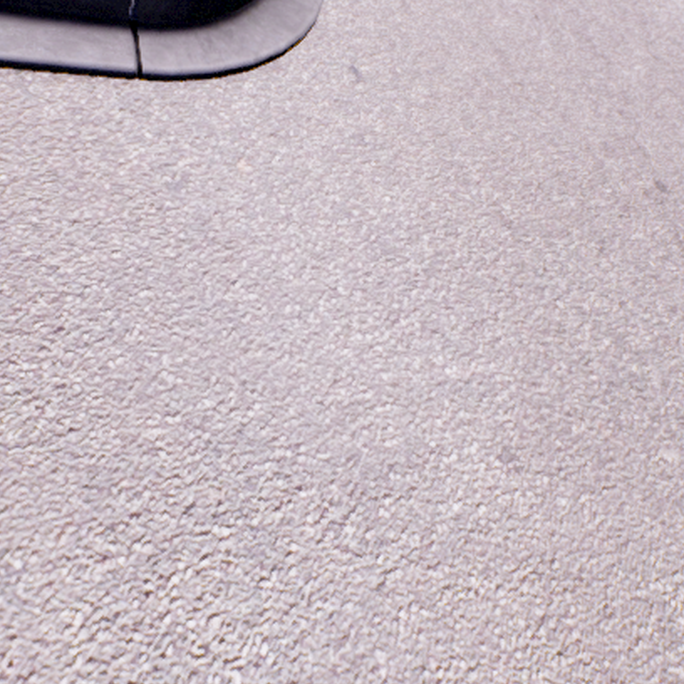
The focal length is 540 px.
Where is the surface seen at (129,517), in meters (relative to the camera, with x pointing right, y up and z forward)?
(-0.78, -0.63, 1.94)

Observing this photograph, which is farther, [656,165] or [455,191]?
[656,165]

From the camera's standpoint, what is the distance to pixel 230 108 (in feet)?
9.47

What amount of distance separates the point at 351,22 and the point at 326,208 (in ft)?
5.71

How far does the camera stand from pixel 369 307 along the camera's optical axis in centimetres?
274

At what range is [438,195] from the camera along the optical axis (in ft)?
10.7

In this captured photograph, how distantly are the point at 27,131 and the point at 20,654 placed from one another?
2.15 m

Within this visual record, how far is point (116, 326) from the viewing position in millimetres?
2164

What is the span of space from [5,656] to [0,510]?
43cm

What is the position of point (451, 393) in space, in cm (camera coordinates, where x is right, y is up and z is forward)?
(51, -23, 274)

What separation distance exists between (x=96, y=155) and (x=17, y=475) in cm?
152

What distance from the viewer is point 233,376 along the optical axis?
7.55 ft

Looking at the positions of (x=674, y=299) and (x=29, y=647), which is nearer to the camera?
(x=29, y=647)

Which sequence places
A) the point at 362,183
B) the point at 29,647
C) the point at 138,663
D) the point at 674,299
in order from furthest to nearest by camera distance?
the point at 674,299 > the point at 362,183 > the point at 138,663 > the point at 29,647

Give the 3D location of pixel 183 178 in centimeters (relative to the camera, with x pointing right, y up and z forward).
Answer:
(-81, 84, 258)

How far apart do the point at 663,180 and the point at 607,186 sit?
63 centimetres

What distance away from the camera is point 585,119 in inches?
168

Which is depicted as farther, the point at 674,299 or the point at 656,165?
the point at 656,165

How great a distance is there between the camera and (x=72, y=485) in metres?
1.89

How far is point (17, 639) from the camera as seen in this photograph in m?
1.68

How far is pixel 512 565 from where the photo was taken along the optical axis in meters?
2.51

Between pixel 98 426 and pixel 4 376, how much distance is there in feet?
1.33

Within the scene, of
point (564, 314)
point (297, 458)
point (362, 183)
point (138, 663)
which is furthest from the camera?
point (564, 314)
